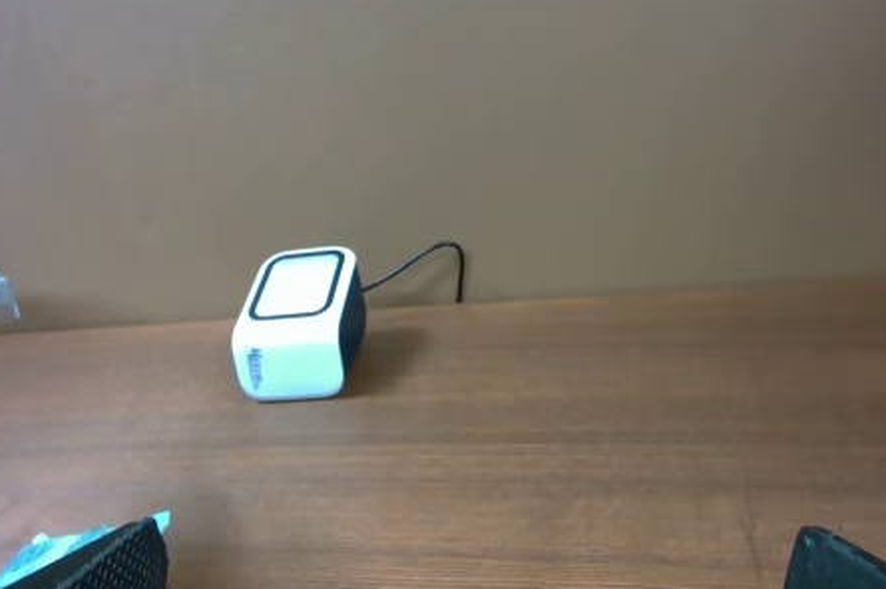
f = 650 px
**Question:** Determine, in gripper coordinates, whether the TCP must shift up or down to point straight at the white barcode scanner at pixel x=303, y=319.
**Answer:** down

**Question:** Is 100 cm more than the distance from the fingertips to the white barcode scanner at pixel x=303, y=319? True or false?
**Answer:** true

